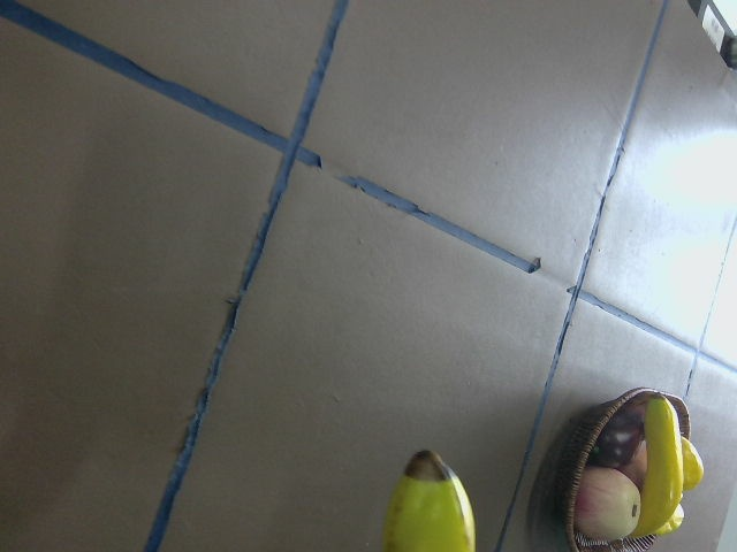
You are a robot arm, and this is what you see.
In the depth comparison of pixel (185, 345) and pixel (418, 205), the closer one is pixel (185, 345).
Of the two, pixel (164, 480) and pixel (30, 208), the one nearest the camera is pixel (30, 208).
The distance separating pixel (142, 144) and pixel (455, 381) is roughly 33.6 centimetres.
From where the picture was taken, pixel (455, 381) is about 50.2 centimetres away.
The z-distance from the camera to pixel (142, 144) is 30.4 centimetres.
